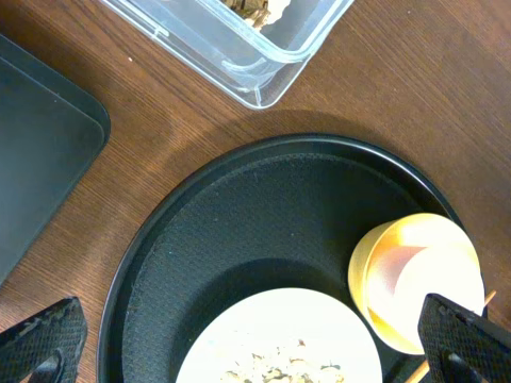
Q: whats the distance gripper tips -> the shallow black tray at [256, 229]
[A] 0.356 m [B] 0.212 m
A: B
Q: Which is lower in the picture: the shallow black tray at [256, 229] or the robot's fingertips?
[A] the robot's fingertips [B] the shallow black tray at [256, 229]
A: A
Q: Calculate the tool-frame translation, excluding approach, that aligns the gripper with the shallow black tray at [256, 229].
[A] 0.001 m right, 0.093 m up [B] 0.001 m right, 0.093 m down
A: B
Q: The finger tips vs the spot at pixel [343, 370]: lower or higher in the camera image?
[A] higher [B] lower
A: A
